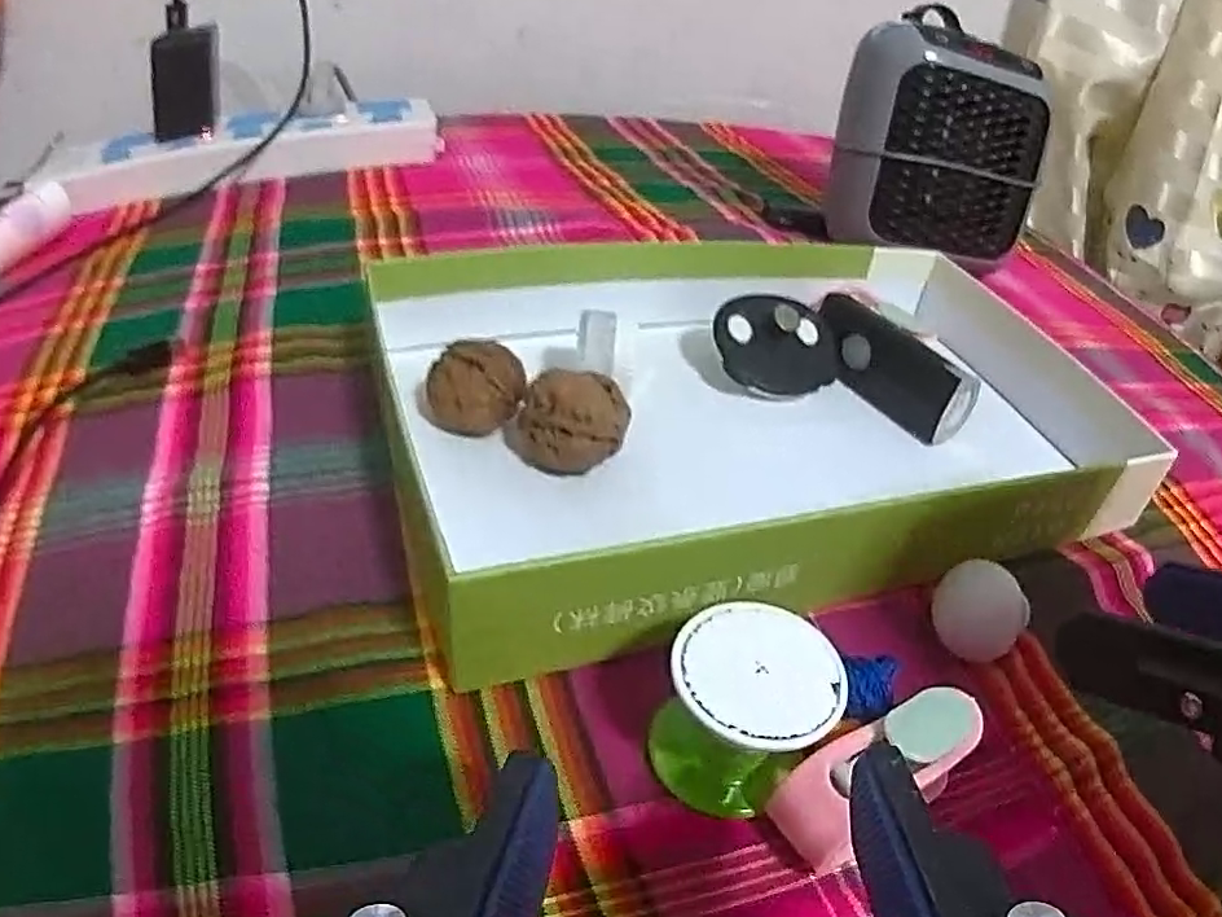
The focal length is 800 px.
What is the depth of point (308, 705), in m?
0.155
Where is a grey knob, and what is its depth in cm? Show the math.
Position in the image: (977, 608)
Opposite edges: (943, 647), (1013, 576)
Size in the image = √((1013 − 943)² + (647 − 576)²) = 100 px
Physical size ≈ 2.5 cm
Distance from the camera = focal length × physical size ÷ size in the image = 800 × 2.5 ÷ 100 = 20.0 cm
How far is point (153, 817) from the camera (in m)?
0.127
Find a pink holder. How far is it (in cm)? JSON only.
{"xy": [816, 806], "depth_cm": 14.5}
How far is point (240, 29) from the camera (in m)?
0.406
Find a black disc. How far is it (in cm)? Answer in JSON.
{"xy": [766, 341], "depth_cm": 26.7}
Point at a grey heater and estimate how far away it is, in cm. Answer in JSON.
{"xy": [936, 134], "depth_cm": 33.7}
